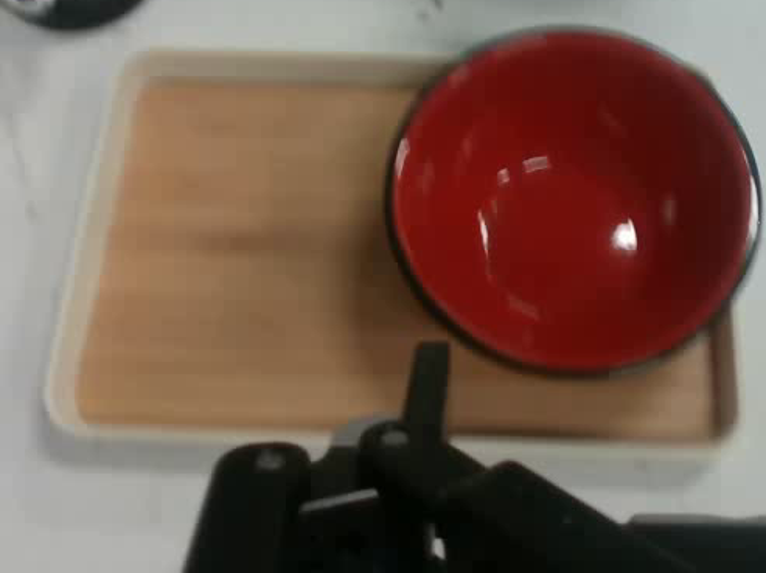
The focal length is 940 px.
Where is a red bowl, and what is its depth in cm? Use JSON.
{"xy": [572, 197], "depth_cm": 44.2}
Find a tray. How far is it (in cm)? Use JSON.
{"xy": [233, 247], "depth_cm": 44.1}
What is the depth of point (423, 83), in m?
0.47
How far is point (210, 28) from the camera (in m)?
0.49
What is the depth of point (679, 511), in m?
0.40
